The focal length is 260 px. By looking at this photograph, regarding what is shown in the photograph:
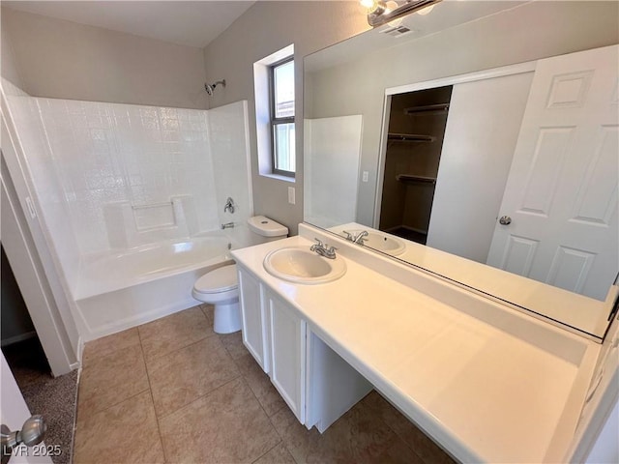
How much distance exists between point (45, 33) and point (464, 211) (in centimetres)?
320

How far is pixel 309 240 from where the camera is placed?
69.3 inches

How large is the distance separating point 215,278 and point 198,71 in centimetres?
219

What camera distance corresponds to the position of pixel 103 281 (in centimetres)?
209

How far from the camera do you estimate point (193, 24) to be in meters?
2.09

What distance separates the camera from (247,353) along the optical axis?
5.95 feet

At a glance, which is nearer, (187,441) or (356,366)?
(356,366)

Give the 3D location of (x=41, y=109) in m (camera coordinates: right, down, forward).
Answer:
(-2.18, -0.99, 2.08)

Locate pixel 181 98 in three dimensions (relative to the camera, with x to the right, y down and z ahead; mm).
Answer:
(-1326, -1386, 2656)

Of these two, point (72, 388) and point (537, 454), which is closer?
point (537, 454)

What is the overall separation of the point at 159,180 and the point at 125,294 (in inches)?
50.3

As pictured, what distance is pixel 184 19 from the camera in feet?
6.62

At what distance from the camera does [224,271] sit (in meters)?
2.11

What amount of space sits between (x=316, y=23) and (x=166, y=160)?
2.07m

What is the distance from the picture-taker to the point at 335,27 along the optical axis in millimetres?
1316

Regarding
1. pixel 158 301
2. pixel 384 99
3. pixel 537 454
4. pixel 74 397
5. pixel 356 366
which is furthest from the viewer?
pixel 158 301

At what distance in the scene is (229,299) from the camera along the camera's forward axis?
1889mm

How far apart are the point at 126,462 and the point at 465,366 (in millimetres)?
1529

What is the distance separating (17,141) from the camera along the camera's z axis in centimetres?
150

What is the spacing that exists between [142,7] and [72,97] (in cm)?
102

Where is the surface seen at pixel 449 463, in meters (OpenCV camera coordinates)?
(0.65, 1.08, 1.20)

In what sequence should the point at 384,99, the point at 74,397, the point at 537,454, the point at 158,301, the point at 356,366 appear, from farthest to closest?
the point at 158,301, the point at 74,397, the point at 384,99, the point at 356,366, the point at 537,454

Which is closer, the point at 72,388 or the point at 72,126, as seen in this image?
the point at 72,388
